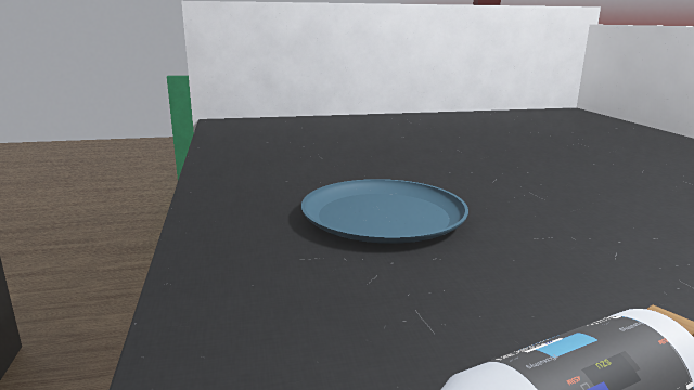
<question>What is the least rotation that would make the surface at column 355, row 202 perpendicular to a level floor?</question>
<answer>90°</answer>
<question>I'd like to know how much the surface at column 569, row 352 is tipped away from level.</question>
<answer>2°</answer>
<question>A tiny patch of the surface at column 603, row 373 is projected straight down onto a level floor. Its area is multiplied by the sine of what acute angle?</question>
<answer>64°</answer>
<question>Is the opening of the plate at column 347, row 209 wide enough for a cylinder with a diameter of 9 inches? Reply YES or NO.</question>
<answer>NO</answer>
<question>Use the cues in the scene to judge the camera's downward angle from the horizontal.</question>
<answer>19°</answer>
